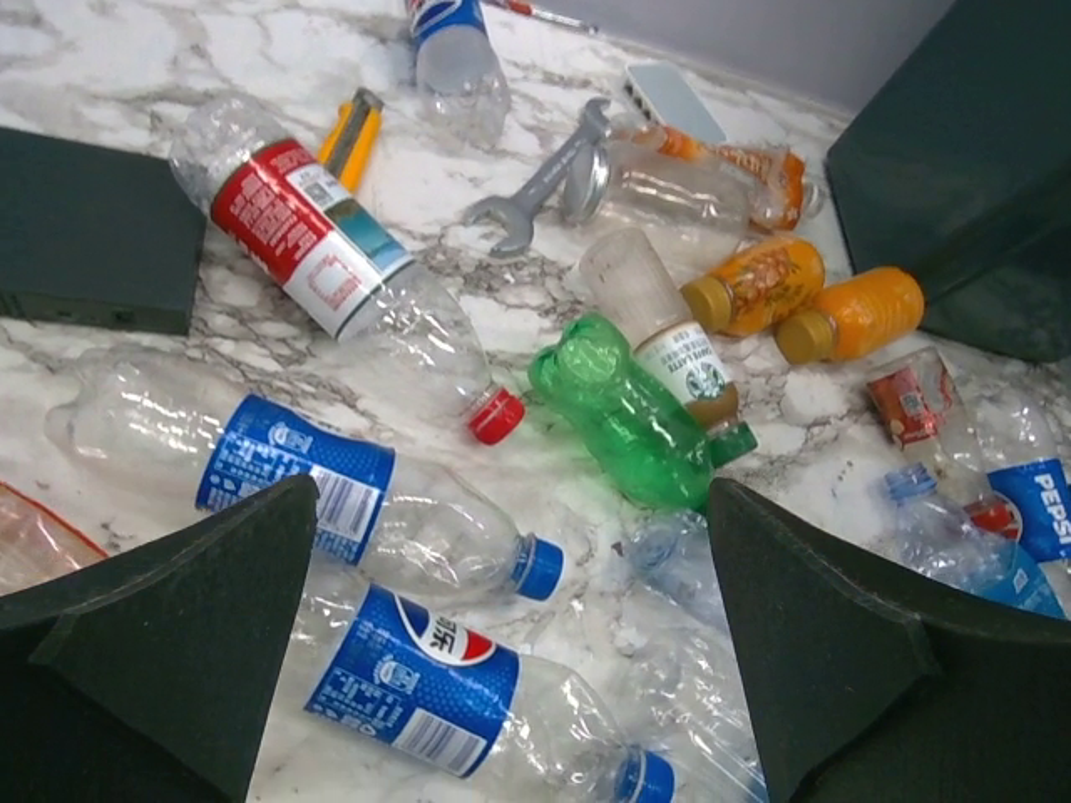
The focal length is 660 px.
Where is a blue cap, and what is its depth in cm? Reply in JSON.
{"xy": [541, 559], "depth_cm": 32.7}
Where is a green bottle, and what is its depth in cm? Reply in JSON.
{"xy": [638, 430], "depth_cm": 38.0}
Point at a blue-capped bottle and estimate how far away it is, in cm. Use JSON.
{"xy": [158, 425], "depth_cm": 27.1}
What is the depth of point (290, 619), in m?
0.134
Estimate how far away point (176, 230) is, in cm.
34.6
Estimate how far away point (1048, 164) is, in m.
0.448
